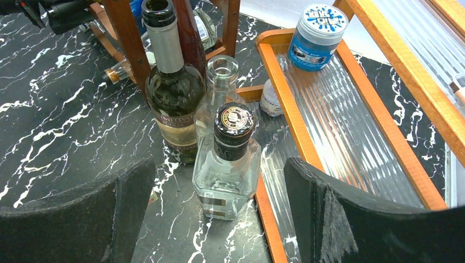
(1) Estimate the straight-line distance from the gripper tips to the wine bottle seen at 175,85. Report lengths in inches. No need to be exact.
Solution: around 6 in
